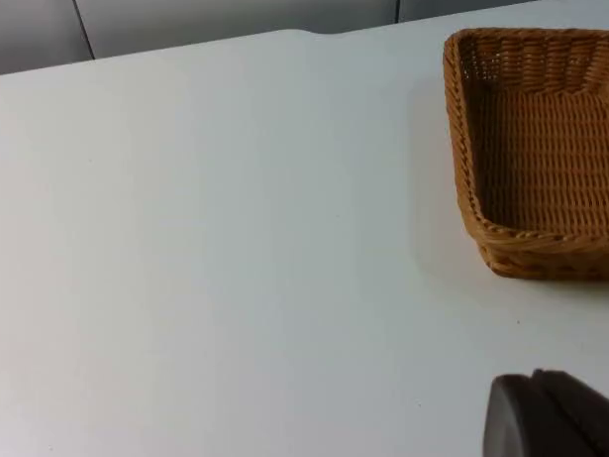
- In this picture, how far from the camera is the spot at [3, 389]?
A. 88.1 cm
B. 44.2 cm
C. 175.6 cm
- B
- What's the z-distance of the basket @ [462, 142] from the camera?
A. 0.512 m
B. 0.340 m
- A
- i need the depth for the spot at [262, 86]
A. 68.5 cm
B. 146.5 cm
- A
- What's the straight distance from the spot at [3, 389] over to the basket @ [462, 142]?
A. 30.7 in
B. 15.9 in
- B
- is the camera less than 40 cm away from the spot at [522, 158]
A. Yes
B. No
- B
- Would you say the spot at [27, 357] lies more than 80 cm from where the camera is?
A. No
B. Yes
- A
